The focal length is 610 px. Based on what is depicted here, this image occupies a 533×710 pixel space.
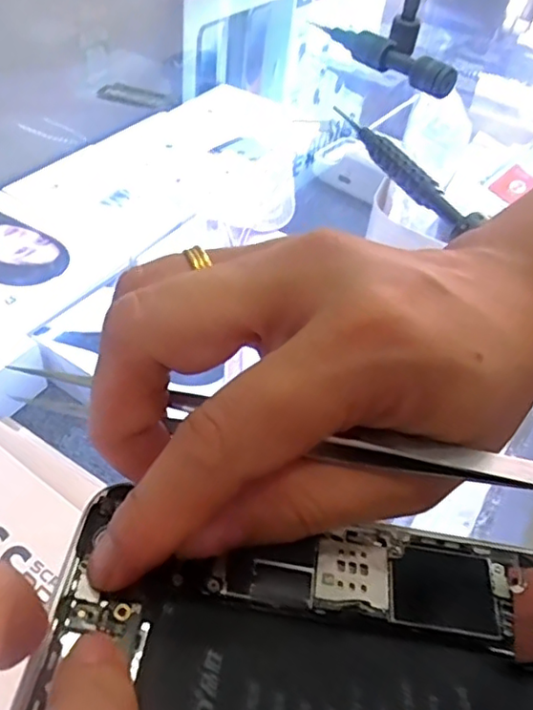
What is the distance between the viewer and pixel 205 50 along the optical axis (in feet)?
7.054

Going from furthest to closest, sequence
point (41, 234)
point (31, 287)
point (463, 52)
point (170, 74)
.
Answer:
1. point (170, 74)
2. point (463, 52)
3. point (41, 234)
4. point (31, 287)

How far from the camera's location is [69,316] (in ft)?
1.660

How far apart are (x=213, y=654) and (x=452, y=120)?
0.691 meters

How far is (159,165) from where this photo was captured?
0.676 meters

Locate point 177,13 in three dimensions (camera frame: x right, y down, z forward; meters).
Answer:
(-0.287, -1.098, 1.929)

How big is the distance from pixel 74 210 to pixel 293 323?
0.559 m

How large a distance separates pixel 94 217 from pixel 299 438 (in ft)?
1.833

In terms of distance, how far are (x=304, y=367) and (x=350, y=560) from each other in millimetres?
52

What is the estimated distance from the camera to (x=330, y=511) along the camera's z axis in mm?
133

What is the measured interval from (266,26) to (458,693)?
8.451 feet

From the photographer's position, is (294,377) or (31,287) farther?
(31,287)

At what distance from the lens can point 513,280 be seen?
166 millimetres

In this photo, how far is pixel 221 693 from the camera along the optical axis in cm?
12.0

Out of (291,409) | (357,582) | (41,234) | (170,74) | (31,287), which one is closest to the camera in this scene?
(291,409)

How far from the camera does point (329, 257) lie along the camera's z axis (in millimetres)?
130

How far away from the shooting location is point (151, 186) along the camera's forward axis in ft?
2.143

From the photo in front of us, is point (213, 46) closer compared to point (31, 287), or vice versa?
point (31, 287)

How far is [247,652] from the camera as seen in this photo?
0.126 meters

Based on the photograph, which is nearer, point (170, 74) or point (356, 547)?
point (356, 547)

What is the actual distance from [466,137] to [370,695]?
2.289ft

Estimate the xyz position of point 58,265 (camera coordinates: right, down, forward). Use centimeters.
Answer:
(-19.1, -8.3, 55.5)

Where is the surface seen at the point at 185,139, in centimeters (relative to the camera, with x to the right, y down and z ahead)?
(-9.4, -25.1, 70.4)
